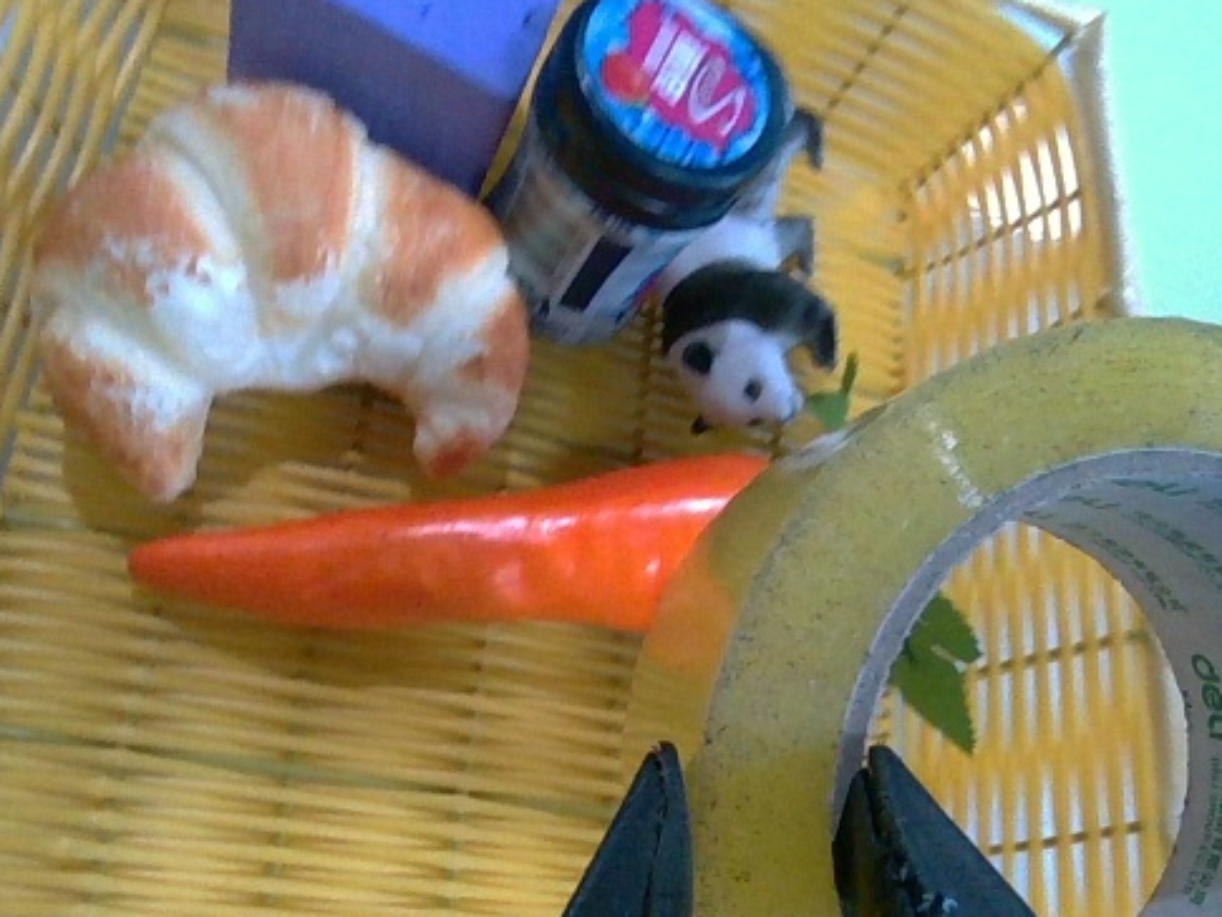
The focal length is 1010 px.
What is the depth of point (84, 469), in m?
0.209
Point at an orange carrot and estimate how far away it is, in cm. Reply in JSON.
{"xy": [447, 563], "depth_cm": 20.0}
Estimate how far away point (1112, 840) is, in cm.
22.6
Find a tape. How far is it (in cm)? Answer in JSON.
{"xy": [1074, 762], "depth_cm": 23.6}
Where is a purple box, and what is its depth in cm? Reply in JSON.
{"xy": [406, 31], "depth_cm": 19.5}
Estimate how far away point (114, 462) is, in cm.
19.2
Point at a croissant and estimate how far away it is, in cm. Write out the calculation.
Pixel: (280, 268)
Edge pixels: (35, 311), (506, 259)
Size in the image = √((506 - 35)² + (311 - 259)²) = 474 px
Real size ≈ 9.1 cm
Distance = focal length × real size / size in the image = 1010 × 9.1 / 474 = 19.4 cm
